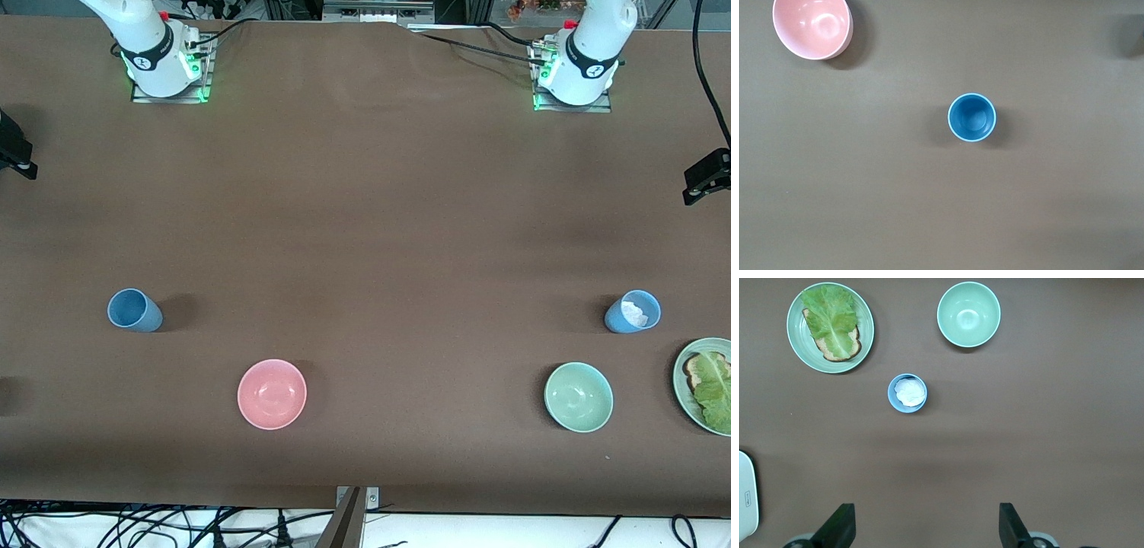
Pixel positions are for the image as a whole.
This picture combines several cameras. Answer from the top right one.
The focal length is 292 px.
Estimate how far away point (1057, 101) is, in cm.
56.9
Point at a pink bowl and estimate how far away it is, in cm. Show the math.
Location: (813, 26)
Opposite edges: (774, 27), (853, 27)
Size in pixels = 853 - 774 = 79 px
Physical size ≈ 13.7 cm
Depth = focal length * physical size / size in pixels = 292 * 13.7 / 79 = 50.6 cm
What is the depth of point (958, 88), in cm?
56.9
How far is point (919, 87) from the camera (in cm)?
57.1
